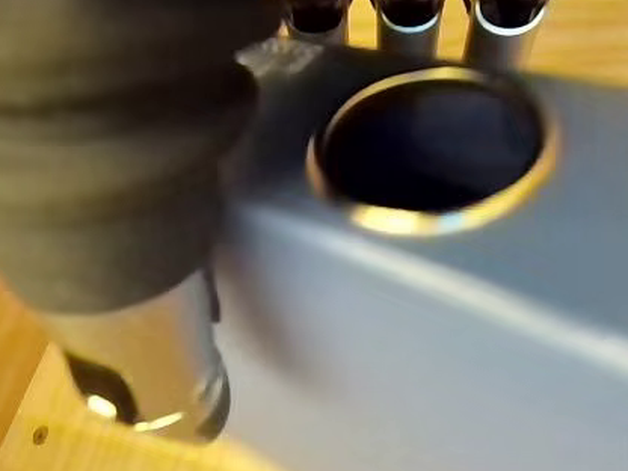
[request] What's farther from the viewpoint: the grey folder seen at 604,308 or the spot at pixel 557,123?
[reply] the spot at pixel 557,123
[request] distance from camera to the spot at pixel 201,65?
[reply] roughly 5.7 centimetres
[request] Based on this photo, what's the distance between the spot at pixel 485,242 and the grey folder seen at 604,308?
[reply] roughly 1.8 centimetres
[request] What's the distance between the spot at pixel 400,283 and the spot at pixel 73,308?
[reply] roughly 4.6 centimetres
[request] What's the distance from my viewpoint to the spot at pixel 485,242?
[reply] roughly 6.4 centimetres
